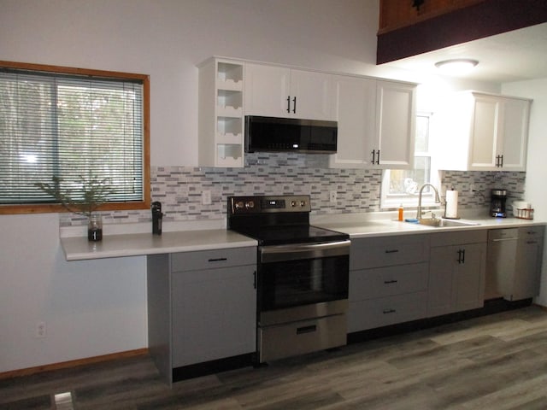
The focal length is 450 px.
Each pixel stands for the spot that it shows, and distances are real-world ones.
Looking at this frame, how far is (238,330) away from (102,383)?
3.00ft

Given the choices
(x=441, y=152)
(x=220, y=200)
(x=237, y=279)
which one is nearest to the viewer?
(x=237, y=279)

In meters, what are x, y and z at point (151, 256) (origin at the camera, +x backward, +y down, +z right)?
(-3.16, 0.36, -0.85)

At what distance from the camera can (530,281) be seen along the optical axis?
457cm

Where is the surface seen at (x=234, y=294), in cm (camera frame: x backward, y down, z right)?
(-296, 58, -25)

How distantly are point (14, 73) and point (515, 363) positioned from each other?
13.1 ft

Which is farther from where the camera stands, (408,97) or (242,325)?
(408,97)

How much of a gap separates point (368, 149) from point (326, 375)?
6.04 feet

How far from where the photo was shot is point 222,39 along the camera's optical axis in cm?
345

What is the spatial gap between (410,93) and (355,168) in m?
0.85

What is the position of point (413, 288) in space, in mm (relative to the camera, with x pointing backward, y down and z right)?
(-3762, 693, 1162)

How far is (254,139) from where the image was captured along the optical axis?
127 inches

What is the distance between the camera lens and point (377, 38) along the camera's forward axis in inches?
165

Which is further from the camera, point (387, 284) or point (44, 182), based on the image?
point (387, 284)

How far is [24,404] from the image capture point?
263 cm

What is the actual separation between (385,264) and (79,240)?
2261 millimetres

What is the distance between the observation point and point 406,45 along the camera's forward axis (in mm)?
3871

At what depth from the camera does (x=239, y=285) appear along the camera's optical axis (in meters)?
2.97

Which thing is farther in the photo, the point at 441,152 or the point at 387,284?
the point at 441,152

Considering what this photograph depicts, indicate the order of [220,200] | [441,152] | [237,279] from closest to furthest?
[237,279], [220,200], [441,152]

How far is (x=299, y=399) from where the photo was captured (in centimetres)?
274

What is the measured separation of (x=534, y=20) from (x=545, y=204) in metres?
2.37

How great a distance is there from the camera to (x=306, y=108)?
3.48 m
